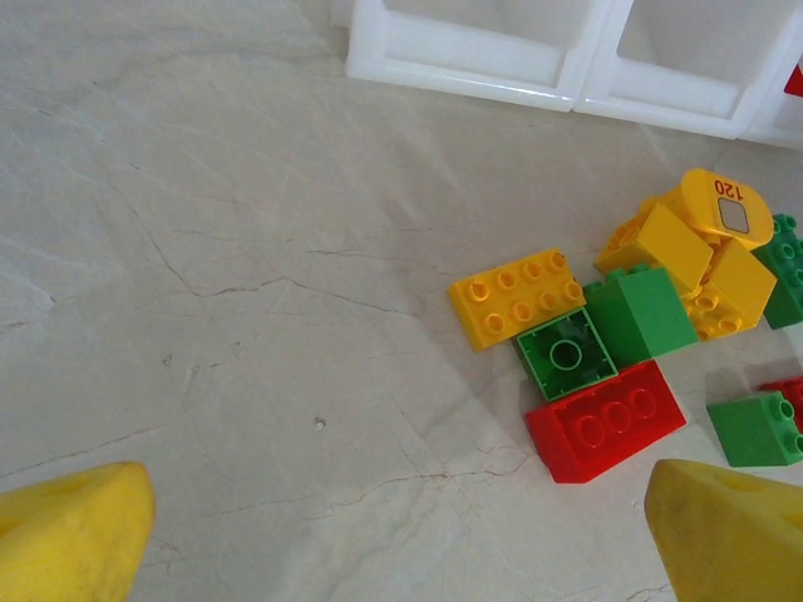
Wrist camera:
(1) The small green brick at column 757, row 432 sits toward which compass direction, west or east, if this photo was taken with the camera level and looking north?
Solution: East
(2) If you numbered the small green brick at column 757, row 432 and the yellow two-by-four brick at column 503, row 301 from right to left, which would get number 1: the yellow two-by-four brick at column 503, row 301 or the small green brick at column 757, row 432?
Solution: The small green brick
